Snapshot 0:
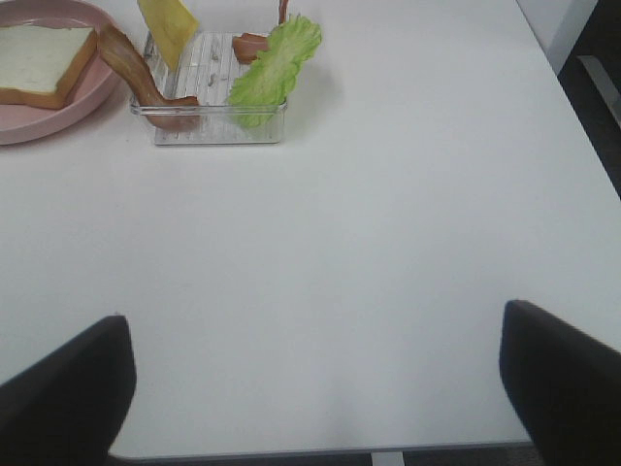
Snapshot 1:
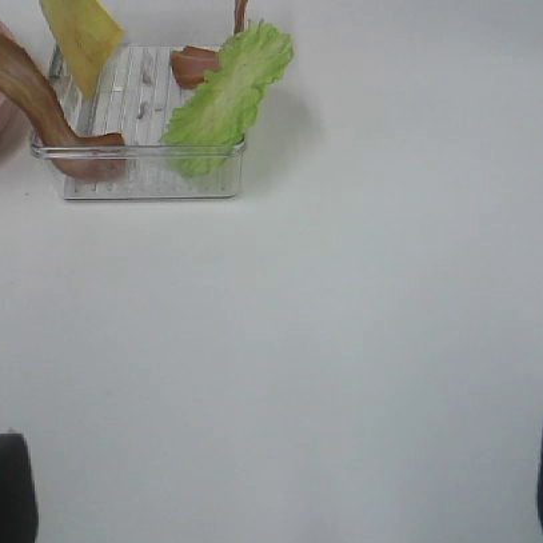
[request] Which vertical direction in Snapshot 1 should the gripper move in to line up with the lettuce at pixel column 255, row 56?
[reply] up
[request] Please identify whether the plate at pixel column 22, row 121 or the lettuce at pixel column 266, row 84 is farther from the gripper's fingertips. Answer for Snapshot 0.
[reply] plate
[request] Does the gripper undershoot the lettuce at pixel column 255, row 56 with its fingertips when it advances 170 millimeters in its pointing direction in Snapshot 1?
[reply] yes
